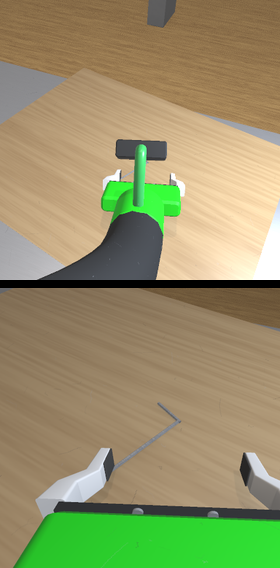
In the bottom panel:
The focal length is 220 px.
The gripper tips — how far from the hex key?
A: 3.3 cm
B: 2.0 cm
A
